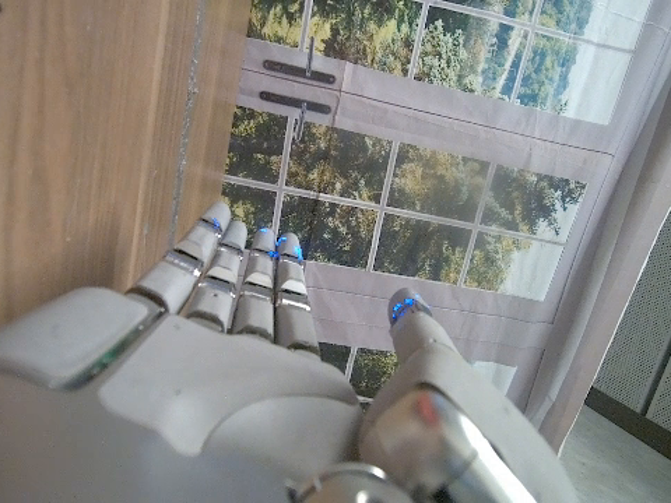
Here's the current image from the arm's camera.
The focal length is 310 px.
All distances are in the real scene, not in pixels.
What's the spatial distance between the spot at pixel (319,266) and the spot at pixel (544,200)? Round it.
~46 centimetres
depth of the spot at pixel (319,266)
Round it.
~61 centimetres
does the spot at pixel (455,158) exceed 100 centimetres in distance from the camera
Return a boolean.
false
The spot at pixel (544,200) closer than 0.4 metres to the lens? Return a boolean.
false
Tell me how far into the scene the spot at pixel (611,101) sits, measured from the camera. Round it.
~65 centimetres
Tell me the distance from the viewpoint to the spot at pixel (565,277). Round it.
~71 centimetres
